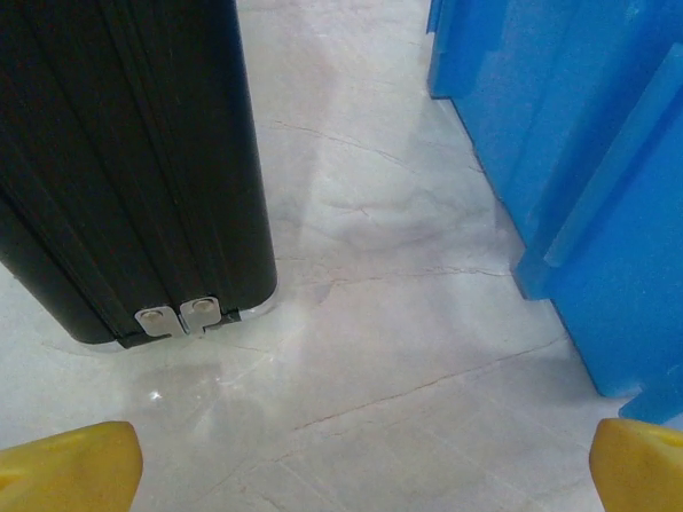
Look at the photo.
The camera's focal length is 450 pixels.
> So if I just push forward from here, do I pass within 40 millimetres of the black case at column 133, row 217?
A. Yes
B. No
B.
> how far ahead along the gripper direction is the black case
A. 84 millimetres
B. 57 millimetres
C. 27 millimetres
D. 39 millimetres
C.
